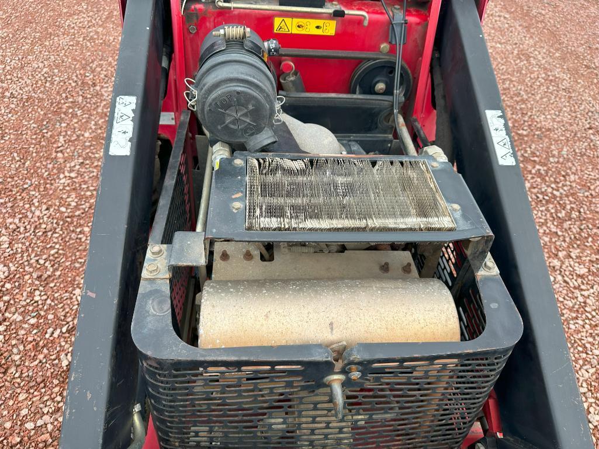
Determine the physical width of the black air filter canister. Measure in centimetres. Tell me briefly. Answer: The black air filter canister: about 11.5 cm.
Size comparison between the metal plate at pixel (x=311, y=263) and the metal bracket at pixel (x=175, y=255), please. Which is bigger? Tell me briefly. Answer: Larger one: the metal plate.
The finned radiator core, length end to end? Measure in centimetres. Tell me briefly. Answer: It comes to about 27.6 cm.
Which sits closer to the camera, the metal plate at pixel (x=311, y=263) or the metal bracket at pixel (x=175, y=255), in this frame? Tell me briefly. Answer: The metal bracket, it seems.
